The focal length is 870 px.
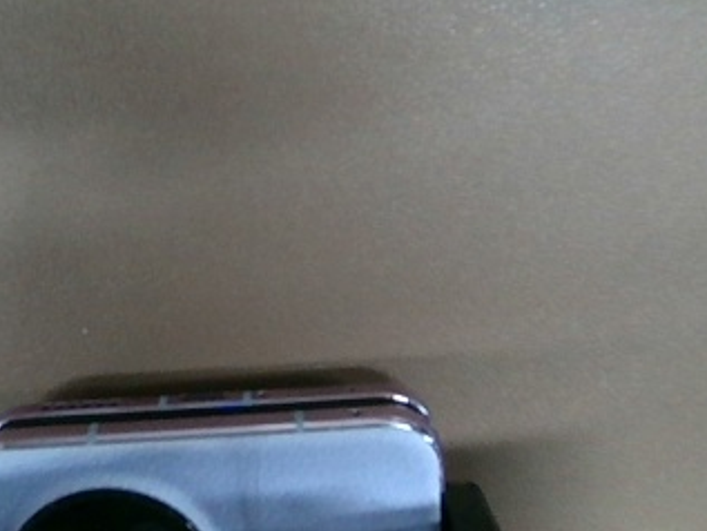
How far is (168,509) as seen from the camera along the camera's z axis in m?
0.135

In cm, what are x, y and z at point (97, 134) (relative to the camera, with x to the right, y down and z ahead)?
(-4.0, -2.0, 13.1)

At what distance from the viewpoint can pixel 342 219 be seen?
0.459 ft

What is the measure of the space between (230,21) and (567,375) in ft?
0.269

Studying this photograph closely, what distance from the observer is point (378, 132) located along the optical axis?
0.136 meters

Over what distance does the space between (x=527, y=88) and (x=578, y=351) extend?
0.151 feet

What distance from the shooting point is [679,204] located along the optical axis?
14.5 centimetres

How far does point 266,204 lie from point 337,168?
0.042ft

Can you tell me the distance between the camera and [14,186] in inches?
5.20

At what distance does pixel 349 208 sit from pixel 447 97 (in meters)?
0.023

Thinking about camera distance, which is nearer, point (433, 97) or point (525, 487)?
point (433, 97)

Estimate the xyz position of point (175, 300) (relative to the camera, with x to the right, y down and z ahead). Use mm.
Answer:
(-30, 6, 141)

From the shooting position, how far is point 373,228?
0.141m

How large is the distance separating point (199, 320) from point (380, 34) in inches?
2.16

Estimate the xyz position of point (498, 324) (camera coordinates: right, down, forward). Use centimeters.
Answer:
(2.4, 1.0, 14.8)

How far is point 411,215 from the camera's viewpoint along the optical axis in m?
0.141

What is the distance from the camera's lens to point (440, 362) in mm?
149

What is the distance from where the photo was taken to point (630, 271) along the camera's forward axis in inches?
5.83

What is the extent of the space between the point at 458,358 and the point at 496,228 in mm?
23

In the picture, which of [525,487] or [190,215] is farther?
[525,487]

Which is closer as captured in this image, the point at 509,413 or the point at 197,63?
the point at 197,63
